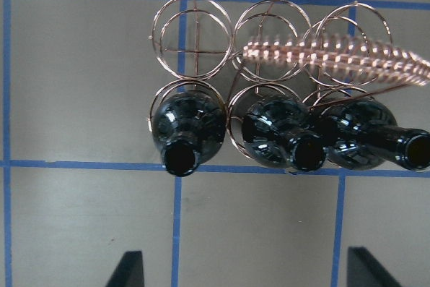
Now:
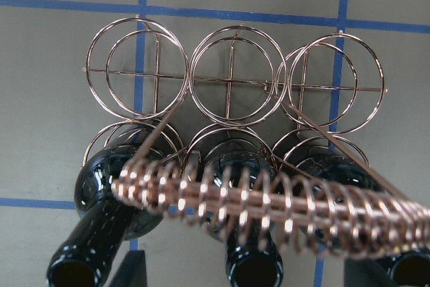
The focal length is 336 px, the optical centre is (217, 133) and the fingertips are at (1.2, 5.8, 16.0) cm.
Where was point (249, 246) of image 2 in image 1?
[302, 134]
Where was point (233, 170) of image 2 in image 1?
[275, 108]
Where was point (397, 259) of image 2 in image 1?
[408, 141]
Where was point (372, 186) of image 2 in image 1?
[388, 120]
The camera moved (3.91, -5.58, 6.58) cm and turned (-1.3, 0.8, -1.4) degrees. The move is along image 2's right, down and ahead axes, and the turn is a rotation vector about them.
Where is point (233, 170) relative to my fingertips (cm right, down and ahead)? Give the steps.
In image 1: (275, 108)
Lens distortion: small
Corrected for the turn = (275, 108) rotated by (1.3, -0.8, 1.4) degrees = (271, 102)
Shift in y = 102 − 170 = -68 px
Pixels from centre = 102 − 133 = -31 px
Depth = (focal length × move down − pixels from centre × move ahead) ÷ shift = (336 × (-5.58) − (-31) × 6.58) ÷ (-68) = (-1874.88 − (-203.98)) ÷ (-68) = -1670.9 ÷ (-68) = 24.6 cm
Right of the camera = (x − centre x) × depth ÷ focal length = (233 − 217) × 24.6 ÷ 336 = 1.2 cm
Down from the camera = (y − centre y) × depth ÷ focal length = (170 − 133) × 24.6 ÷ 336 = 2.7 cm
Offset = (right, down, depth) − fingertips = (1.2, 2.7, 24.6) − (1.2, 5.8, 16.0) = (0.0, -3.1, 8.6) cm
Is that point where the fingertips would close? no
